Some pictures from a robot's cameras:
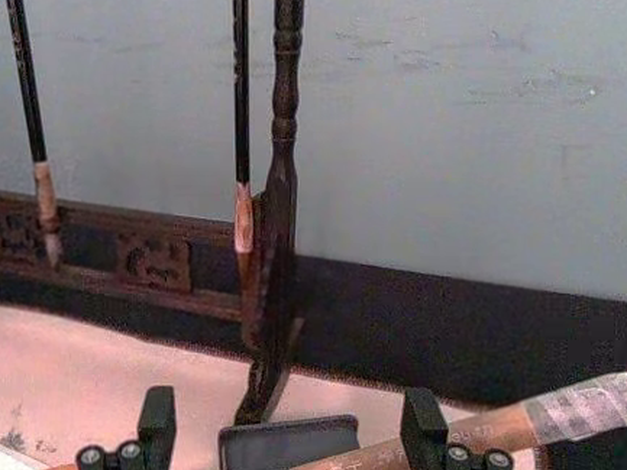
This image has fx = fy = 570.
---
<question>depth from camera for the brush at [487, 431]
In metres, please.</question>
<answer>Roughly 0.182 m</answer>
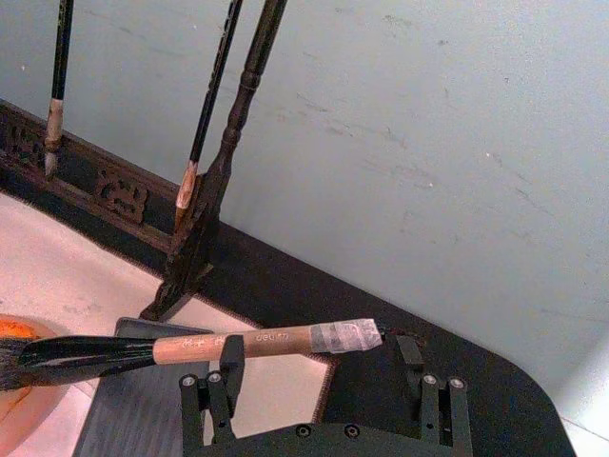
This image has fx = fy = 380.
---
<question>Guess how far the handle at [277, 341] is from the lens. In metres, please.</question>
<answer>Roughly 0.184 m</answer>
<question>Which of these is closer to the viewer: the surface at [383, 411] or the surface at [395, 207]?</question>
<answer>The surface at [383, 411]</answer>
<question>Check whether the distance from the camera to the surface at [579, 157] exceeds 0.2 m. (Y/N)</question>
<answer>Y</answer>
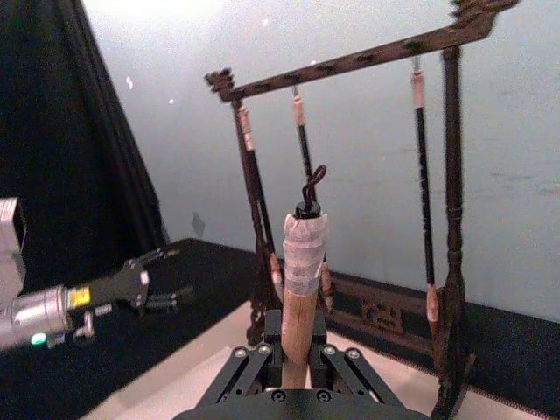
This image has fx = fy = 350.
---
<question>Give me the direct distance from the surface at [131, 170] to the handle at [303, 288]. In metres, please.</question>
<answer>Roughly 1.009 m</answer>
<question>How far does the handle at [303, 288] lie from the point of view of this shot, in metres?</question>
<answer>Roughly 0.120 m</answer>
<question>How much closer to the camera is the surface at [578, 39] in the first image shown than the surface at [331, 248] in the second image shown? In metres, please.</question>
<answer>0.084 m</answer>
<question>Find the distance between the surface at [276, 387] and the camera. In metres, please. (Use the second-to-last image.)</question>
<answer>Roughly 0.296 m</answer>
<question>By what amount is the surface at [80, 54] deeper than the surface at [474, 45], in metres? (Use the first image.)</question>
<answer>Roughly 0.073 m</answer>
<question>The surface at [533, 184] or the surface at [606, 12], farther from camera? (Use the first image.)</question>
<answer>The surface at [533, 184]</answer>
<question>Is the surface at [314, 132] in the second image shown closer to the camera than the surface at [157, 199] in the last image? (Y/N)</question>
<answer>Y</answer>
